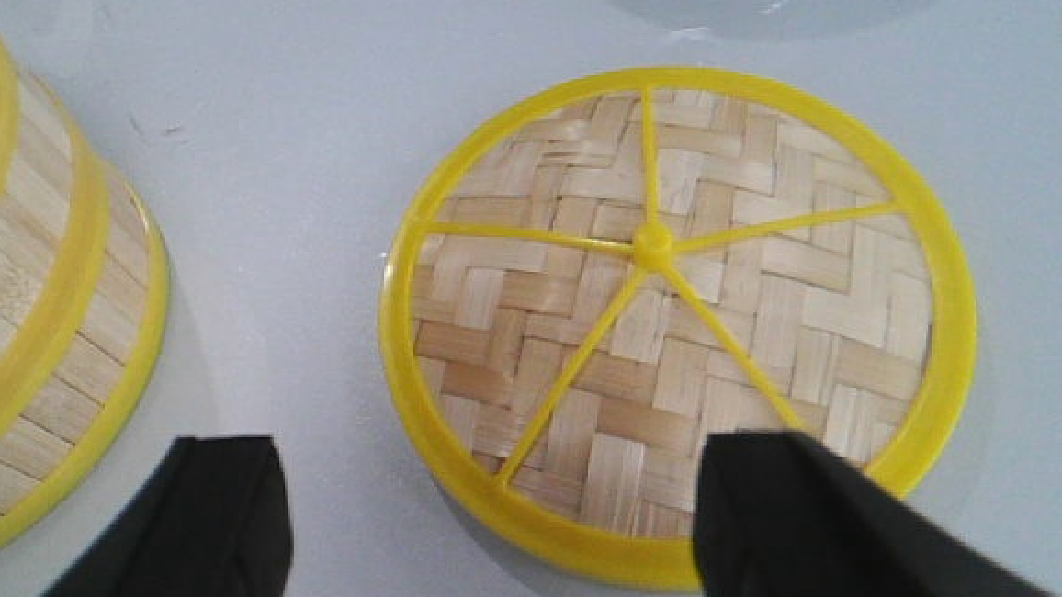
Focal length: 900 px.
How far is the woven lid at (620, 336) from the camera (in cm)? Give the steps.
Real size ≈ 21.7 cm
Endpoints: (408, 429), (932, 200)
Apparent size = √((932 − 408)² + (429 − 200)²) = 572 px
Depth = focal length × real size / apparent size = 900 × 21.7 / 572 = 34.1 cm
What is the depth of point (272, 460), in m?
0.107
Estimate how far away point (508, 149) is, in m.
0.390
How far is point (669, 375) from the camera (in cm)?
31.6
